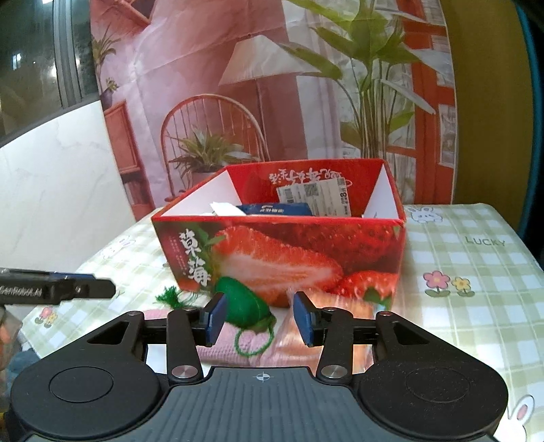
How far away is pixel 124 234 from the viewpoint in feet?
2.098

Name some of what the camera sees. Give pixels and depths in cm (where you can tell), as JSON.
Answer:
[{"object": "clear-wrapped orange packet", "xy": [304, 355]}, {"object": "red strawberry box", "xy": [282, 258], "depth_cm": 27.9}, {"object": "blue packet", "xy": [277, 208]}, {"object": "green stuffed toy", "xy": [243, 308], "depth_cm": 28.4}, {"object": "pink knitted cloth", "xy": [252, 347], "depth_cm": 24.4}, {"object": "labelled white pack", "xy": [315, 197], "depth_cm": 45.7}]

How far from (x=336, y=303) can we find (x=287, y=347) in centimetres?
7.1

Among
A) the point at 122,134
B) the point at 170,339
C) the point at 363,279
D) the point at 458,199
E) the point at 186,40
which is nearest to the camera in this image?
the point at 170,339

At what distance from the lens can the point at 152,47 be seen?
0.643m

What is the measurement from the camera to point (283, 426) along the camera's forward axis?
41 millimetres

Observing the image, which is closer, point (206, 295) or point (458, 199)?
point (206, 295)

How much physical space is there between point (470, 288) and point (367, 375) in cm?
34.4

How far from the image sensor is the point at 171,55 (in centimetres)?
64.0

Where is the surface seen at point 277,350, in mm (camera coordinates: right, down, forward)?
(14, 98, 208)

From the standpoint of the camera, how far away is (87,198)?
3.454 ft

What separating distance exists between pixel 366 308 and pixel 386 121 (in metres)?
0.476

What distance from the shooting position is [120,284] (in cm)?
42.7

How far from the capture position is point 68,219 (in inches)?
39.16

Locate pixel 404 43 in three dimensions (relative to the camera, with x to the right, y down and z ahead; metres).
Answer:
(0.320, -0.437, 0.378)

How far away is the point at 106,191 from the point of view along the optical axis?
112.0 cm

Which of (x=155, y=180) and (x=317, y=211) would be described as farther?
(x=155, y=180)

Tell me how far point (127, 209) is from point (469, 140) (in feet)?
4.769
